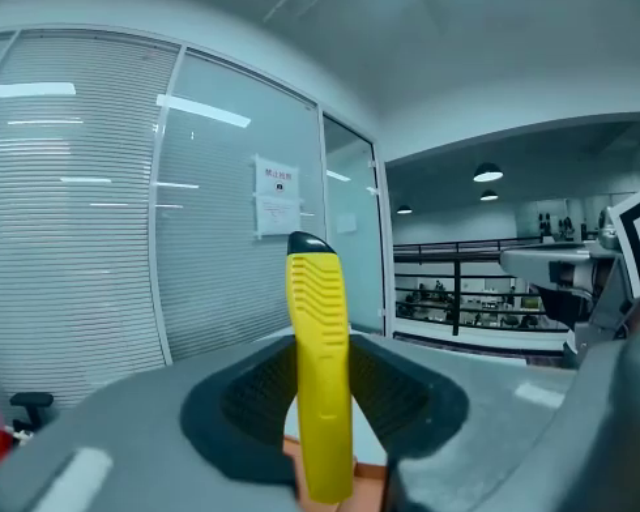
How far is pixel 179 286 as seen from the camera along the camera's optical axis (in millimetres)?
772

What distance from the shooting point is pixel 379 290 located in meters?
2.063

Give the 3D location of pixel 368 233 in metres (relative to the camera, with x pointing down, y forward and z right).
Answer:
(-0.230, 1.976, 0.501)

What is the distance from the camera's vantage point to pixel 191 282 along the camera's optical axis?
0.809m

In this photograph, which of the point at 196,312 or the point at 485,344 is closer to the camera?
the point at 196,312

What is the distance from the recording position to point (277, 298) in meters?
1.132

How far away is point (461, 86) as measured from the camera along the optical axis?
130.8 centimetres

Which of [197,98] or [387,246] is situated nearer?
[197,98]

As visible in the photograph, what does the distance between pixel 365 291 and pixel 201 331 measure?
1.654 metres

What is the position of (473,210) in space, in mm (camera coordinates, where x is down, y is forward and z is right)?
(-1145, 4448, 4119)

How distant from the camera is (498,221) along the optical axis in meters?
4.096

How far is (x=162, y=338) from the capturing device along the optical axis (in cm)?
68.9

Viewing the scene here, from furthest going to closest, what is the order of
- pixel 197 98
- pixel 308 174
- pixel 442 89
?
pixel 442 89
pixel 308 174
pixel 197 98

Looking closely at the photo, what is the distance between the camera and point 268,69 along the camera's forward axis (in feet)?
3.285

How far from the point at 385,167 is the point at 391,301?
1.568 meters

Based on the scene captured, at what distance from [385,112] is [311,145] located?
1.374 meters

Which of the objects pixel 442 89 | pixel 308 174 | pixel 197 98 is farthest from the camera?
pixel 442 89

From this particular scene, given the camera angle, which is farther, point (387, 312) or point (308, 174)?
point (387, 312)

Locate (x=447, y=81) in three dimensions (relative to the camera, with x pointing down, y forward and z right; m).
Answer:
(-1.767, 1.384, 1.329)

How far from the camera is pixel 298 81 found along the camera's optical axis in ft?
3.885

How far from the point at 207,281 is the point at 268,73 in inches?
53.35

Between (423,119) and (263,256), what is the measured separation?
2.091m

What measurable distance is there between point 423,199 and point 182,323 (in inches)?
223.32
